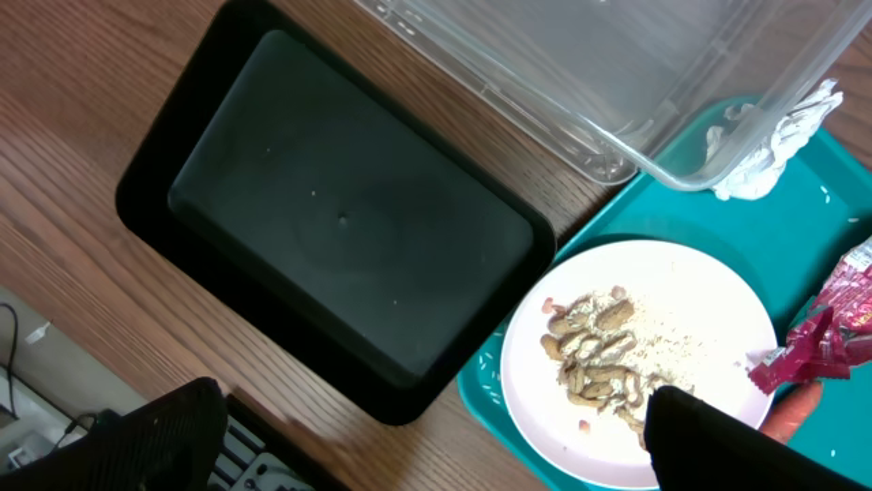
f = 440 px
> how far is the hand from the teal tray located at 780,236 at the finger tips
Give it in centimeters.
31.9 centimeters.
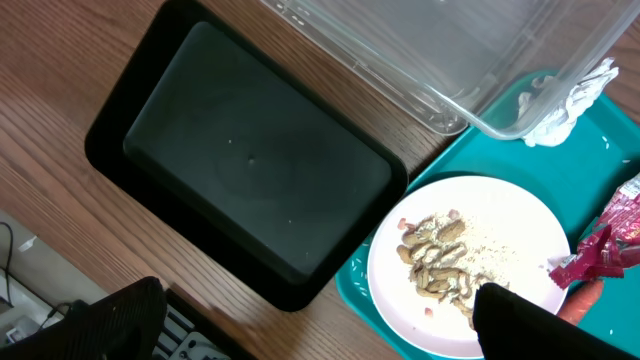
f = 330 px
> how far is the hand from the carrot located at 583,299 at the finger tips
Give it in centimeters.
33.7 centimeters.
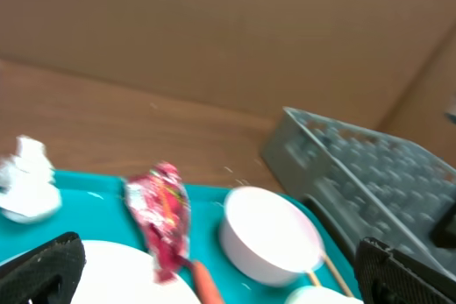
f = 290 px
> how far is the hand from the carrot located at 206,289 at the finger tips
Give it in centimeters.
19.0 centimeters.
